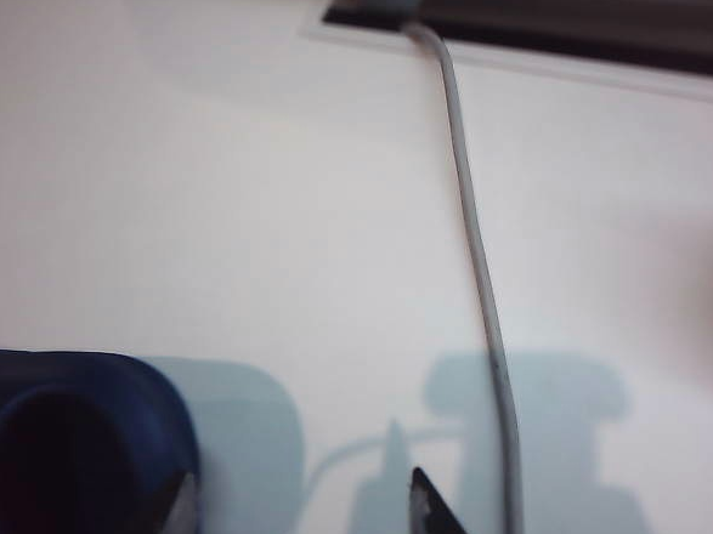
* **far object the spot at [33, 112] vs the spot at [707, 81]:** the spot at [33, 112]
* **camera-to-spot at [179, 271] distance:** 36.2 cm
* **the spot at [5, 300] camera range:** 40.1 cm
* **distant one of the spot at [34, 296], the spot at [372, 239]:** the spot at [34, 296]
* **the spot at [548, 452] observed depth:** 24.7 cm
